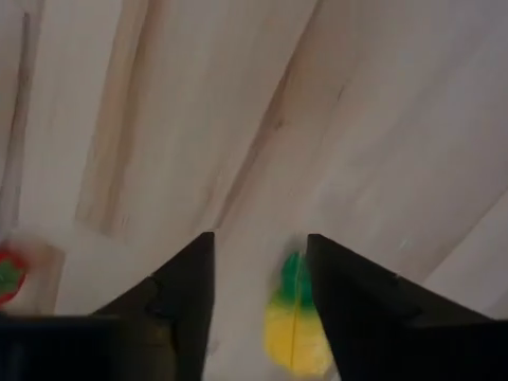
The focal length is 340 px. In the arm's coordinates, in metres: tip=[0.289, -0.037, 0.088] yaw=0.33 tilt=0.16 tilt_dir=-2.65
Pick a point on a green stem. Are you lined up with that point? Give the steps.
Green stem: at (295, 280)
Going straight down, the gripper lands at: (274, 163)
Offset right in the picture ≈ 0.017 m
Offset up in the picture ≈ -0.069 m
Picture right, in the arm's axes = (cos(yaw), sin(yaw)) = (cos(0.33), sin(0.33)) = (0.946, 0.324)
Picture up, in the arm's axes = (-sin(yaw), cos(yaw)) = (-0.324, 0.946)
Move = offset right · picture right + offset up · picture up = 0.017 · (0.946, 0.324) + (-0.069) · (-0.324, 0.946) = (0.038, -0.060) m
New position = tip + move = (0.289, -0.037) + (0.038, -0.060) = (0.327, -0.097) m
Distance to move = √(0.038² + (-0.060)²) = 0.071 m
Lined up (within 0.02 m)? 0.071 ≥ 0.02, so no
